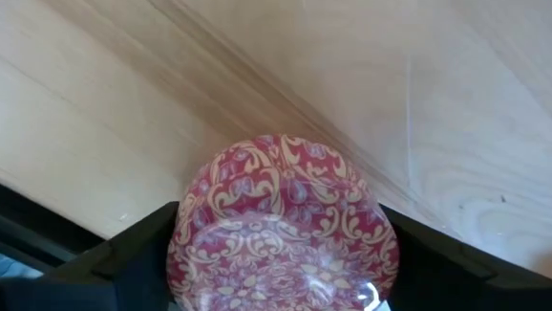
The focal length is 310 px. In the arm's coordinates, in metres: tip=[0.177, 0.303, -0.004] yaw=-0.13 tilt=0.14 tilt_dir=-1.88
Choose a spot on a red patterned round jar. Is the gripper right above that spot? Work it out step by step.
Red patterned round jar: at (284, 236)
Where the gripper would land: (278, 218)
Error right in the picture ≈ -0.001 m
Error up in the picture ≈ 0.014 m, ignoring height (the point only appears below the landing spot because of the viewpoint)
Picture right, in the arm's axes = (cos(yaw), sin(yaw)) = (cos(-0.13), sin(-0.13)) = (0.992, -0.130)
Picture up, in the arm's axes = (-sin(yaw), cos(yaw)) = (0.130, 0.992)
Move = error right × picture right + error up × picture up = -0.001 × (0.992, -0.130) + 0.014 × (0.130, 0.992) = (0.001, 0.014) m
Target = tip + move = (0.177, 0.303) + (0.001, 0.014) = (0.178, 0.317) m
Length of the move = √(0.001² + 0.014²) = 0.014 m
Lined up (within 0.02 m)? 0.014 < 0.02, so yes
